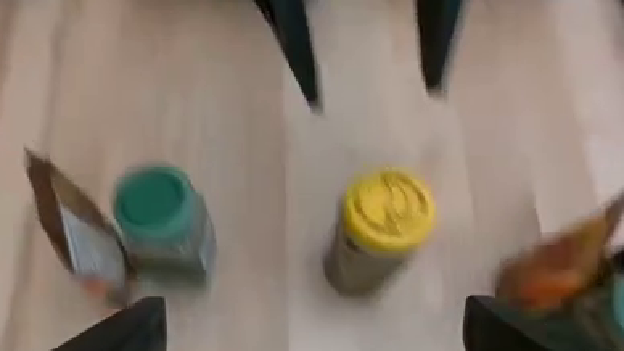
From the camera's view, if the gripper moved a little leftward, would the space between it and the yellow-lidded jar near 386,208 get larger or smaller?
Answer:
larger
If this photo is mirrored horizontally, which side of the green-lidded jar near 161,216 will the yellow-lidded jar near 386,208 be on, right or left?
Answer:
left
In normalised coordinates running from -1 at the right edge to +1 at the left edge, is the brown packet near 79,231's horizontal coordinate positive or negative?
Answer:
positive
